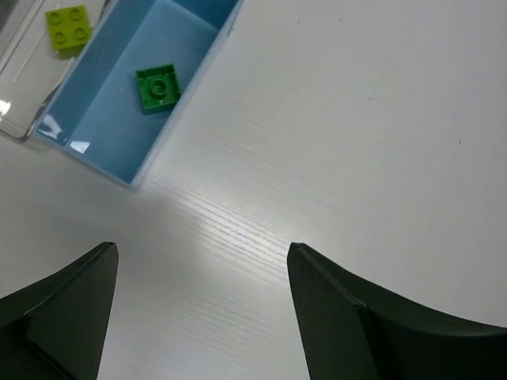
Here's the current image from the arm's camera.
Before I do anything, I need to know how wide the small dark green lego at (x=158, y=82) is. Tell me briefly.
The small dark green lego at (x=158, y=82) is roughly 32 mm across.
